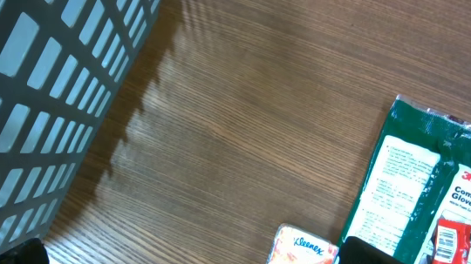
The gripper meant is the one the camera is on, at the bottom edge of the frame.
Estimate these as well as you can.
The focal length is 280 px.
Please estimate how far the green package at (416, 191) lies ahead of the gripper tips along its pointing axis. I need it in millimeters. 162
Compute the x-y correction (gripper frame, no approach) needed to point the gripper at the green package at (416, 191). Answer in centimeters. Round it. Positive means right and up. (+22, -8)
